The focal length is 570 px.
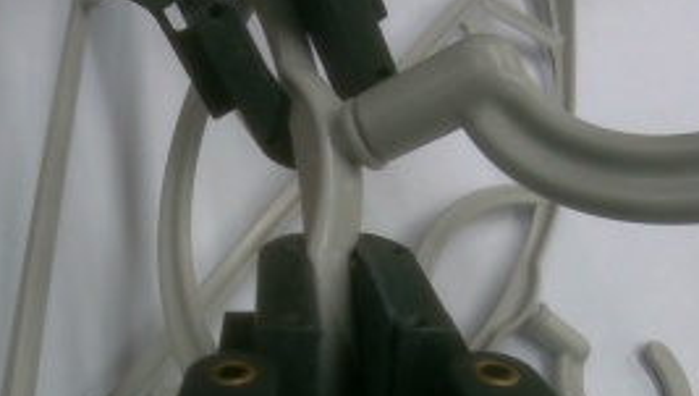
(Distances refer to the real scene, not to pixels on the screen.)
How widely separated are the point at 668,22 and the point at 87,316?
0.38 metres

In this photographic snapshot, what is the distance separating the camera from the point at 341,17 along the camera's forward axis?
10.1cm

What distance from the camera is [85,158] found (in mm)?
218

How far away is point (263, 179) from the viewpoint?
239 mm

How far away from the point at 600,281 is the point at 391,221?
10.0 centimetres

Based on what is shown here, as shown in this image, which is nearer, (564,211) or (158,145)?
(158,145)

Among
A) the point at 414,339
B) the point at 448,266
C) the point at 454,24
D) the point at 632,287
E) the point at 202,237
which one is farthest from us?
the point at 454,24

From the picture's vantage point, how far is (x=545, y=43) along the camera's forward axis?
0.33 m

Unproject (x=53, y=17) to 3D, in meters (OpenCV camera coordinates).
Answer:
(-0.132, -0.081, 0.246)

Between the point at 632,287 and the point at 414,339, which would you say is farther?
the point at 632,287

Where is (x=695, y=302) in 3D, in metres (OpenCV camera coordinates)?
(0.157, 0.049, 0.279)

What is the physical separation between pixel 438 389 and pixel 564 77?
292 millimetres

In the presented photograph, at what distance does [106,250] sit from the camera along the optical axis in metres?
0.20

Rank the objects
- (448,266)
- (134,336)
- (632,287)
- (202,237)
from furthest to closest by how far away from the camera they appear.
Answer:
(632,287), (448,266), (202,237), (134,336)

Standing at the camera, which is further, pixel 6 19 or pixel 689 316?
pixel 689 316

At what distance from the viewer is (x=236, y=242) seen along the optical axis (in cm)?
22.0

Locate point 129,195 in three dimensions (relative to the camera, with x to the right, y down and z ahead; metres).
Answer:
(-0.087, -0.001, 0.217)

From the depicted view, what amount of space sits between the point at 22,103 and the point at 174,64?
67 millimetres

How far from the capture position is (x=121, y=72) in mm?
243

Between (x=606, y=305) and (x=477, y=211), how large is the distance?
0.236ft

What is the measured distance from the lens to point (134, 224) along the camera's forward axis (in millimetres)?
211

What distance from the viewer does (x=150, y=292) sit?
20.0cm

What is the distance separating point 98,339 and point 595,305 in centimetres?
20.8
